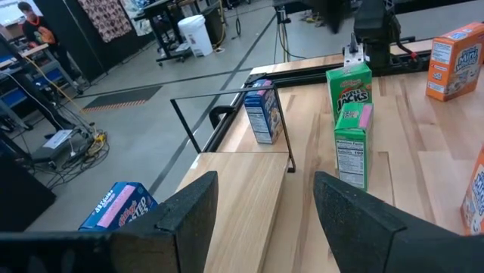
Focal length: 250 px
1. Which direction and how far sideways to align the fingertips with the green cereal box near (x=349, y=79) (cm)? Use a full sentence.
The left-right offset of the green cereal box near (x=349, y=79) with respect to the end effector is 17.8 centimetres right.
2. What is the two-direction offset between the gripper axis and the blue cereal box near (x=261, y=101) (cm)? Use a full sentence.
Aligning the claw with the blue cereal box near (x=261, y=101) in the gripper frame takes 2.2 centimetres right and 4.1 centimetres down.
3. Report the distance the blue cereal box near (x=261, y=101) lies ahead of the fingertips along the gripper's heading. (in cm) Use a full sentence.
The remaining forward travel before the fingers are even with the blue cereal box near (x=261, y=101) is 37.9 centimetres.
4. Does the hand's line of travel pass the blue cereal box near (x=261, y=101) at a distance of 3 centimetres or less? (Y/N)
N
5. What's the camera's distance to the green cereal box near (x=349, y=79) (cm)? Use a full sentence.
The green cereal box near (x=349, y=79) is at a depth of 44.2 centimetres.
